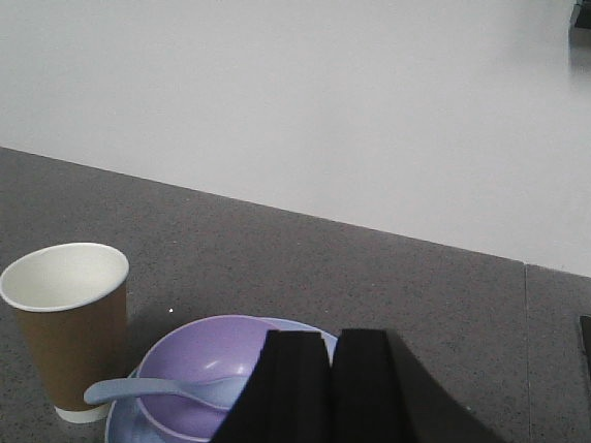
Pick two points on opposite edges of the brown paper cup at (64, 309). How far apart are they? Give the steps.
Actual size: about 14.3 cm
Edge pixels: (64, 245), (64, 418)
Apparent size = 418 - 245 = 173 px
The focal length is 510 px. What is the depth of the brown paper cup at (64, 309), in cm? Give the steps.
Distance = focal length * actual size / apparent size = 510 * 14.3 / 173 = 42.2 cm
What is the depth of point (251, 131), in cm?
74.9
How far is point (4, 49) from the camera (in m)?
0.820
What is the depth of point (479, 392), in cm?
49.0
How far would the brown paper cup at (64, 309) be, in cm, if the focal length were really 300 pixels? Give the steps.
Distance = focal length * actual size / apparent size = 300 * 14.3 / 173 = 24.8 cm
